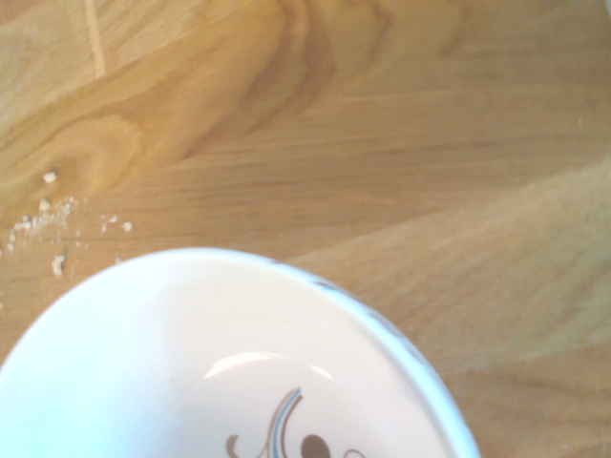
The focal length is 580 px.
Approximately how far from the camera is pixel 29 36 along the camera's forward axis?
0.268 meters

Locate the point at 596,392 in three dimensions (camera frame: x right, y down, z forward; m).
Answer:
(0.083, 0.049, 0.168)

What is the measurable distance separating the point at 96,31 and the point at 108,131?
46mm

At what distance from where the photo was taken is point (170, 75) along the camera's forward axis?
23.5cm

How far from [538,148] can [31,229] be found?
0.204 metres

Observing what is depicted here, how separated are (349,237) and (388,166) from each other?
0.090ft

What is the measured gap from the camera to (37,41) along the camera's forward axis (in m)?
0.265

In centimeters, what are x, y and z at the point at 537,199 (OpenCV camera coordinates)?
(7.1, -0.7, 18.0)

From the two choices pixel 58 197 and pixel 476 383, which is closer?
pixel 476 383

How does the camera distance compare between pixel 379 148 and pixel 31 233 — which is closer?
pixel 379 148

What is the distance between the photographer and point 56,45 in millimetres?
261

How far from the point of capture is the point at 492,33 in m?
0.191

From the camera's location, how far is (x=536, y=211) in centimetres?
18.0

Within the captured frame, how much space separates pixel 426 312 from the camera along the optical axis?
0.187m

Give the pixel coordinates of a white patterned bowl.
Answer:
(191, 362)

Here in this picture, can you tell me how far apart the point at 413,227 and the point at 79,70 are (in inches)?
6.40

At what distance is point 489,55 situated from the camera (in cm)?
19.0

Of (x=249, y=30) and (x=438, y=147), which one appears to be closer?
(x=438, y=147)
